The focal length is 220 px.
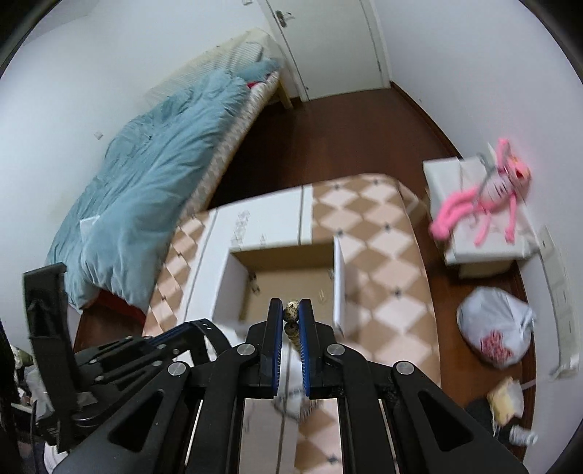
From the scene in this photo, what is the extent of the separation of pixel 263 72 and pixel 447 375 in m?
2.02

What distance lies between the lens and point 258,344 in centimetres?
8.7

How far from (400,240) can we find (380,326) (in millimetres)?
143

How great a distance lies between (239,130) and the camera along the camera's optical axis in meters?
0.94

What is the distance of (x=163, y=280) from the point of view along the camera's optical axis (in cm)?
47.8

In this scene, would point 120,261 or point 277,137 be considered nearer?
point 120,261

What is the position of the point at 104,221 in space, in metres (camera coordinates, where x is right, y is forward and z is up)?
(-0.493, 0.445, 0.071)

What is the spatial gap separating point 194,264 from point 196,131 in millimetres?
550

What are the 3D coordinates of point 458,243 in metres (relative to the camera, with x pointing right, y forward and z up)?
(0.481, 0.511, 0.013)

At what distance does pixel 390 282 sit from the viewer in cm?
30.4

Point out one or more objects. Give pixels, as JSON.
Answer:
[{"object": "wooden bead bracelet", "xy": [292, 310]}]

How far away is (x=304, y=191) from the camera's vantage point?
47.3 centimetres

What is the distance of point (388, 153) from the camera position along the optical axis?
1.12 metres

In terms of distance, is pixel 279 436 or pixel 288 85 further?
pixel 288 85

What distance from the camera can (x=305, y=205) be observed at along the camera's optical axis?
450 millimetres

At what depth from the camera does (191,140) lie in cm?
67.2

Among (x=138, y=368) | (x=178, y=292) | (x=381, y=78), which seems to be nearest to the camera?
(x=138, y=368)

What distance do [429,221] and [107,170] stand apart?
6.686 feet
